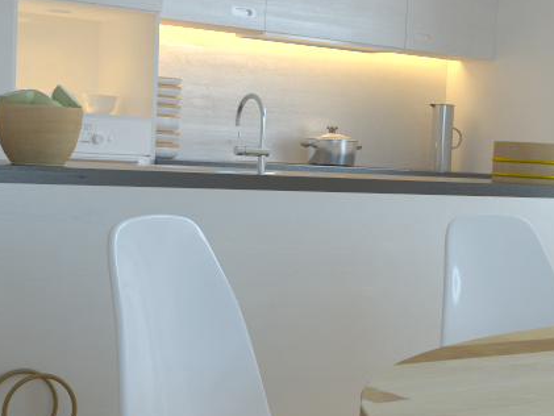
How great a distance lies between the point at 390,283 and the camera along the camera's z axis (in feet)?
10.9

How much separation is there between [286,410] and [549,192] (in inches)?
44.2

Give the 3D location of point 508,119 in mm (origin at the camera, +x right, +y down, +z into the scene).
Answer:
(1202, -465, 5980)

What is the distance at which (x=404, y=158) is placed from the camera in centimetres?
630

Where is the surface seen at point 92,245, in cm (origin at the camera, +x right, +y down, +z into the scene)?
(-43, 9, 284)

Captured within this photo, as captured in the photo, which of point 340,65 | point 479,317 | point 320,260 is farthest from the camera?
point 340,65

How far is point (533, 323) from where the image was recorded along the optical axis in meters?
2.59

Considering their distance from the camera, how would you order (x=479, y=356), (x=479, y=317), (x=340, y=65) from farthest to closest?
(x=340, y=65), (x=479, y=317), (x=479, y=356)

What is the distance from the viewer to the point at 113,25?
5223mm

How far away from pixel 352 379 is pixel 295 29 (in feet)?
8.32

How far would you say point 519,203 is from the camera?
3.55m

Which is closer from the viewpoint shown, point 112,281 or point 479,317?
point 112,281

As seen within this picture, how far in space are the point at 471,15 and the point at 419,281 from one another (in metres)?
2.94

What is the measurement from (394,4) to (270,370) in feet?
9.92

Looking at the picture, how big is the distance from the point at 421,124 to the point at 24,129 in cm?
378

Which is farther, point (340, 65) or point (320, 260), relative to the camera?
point (340, 65)

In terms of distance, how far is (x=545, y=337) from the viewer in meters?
1.91

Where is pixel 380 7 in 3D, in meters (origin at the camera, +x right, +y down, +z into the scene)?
(0.51, -0.98, 5.68)

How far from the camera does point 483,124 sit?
6148mm

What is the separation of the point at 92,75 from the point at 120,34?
28 cm

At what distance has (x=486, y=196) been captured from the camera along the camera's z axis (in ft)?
11.4

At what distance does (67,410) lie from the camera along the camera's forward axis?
283 centimetres
